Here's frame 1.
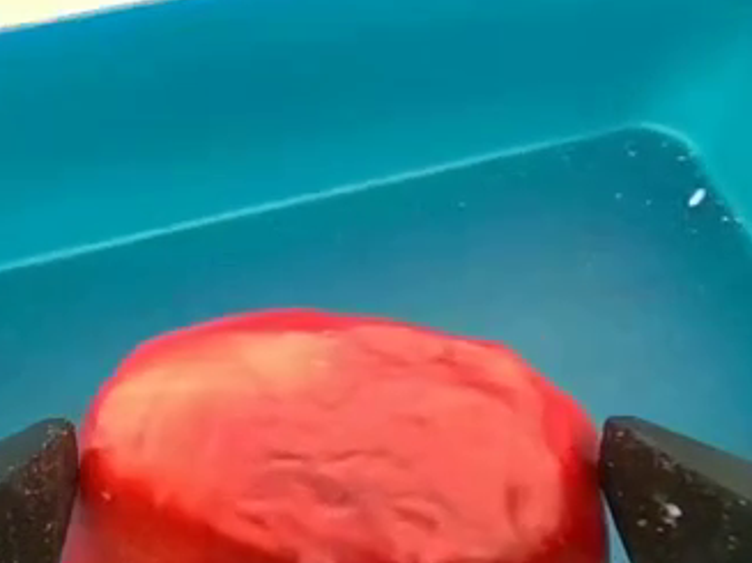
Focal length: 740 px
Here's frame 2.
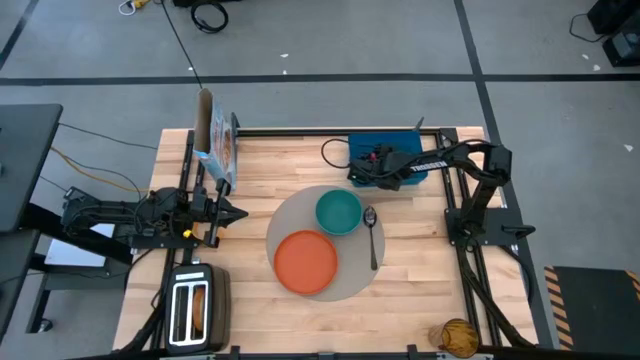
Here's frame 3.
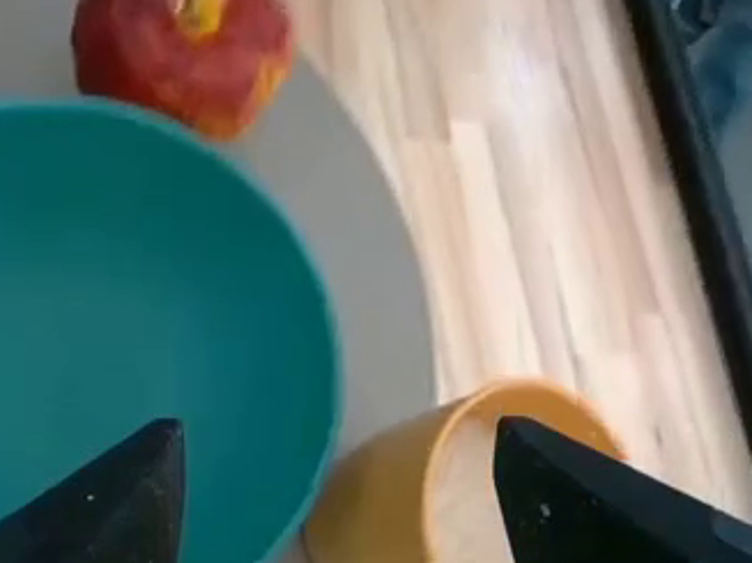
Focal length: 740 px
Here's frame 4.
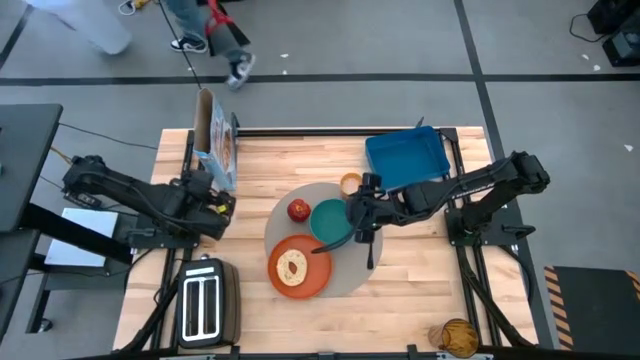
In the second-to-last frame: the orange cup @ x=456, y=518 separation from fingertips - 4.8 in
